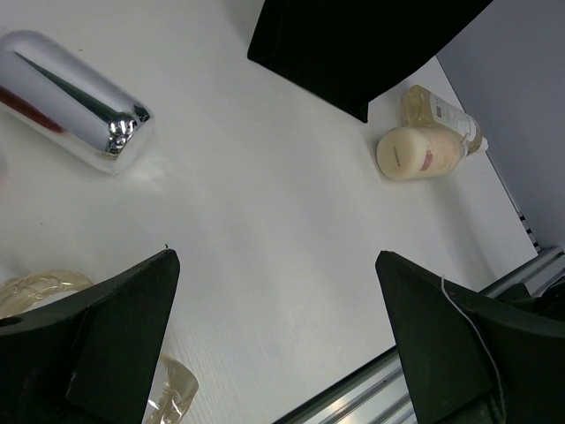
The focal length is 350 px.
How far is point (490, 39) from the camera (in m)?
0.74
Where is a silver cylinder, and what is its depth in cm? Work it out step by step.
Position in the image: (49, 88)
Edge pixels: (43, 133), (90, 67)
Size in pixels = sqrt((90 - 43)^2 + (133 - 67)^2) = 81 px
Actual size: about 7.0 cm
Depth = focal length * actual size / size in pixels = 350 * 7.0 / 81 = 30.2 cm
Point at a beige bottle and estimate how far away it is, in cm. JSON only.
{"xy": [422, 109], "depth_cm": 57.7}
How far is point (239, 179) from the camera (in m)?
0.41
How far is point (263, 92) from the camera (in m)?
0.47
